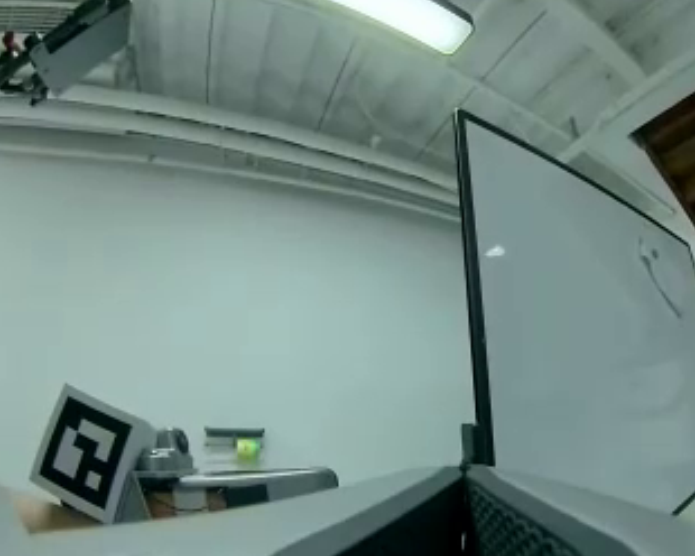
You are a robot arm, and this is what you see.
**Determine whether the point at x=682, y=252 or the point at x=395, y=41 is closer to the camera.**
point at x=682, y=252

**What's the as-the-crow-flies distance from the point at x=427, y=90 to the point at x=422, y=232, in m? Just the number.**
1.02

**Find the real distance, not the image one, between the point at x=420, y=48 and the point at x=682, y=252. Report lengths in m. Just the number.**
1.44

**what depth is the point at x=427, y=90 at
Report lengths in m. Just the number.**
1.85

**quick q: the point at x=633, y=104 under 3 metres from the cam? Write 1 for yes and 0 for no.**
1

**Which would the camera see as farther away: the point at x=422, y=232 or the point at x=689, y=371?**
point at x=422, y=232

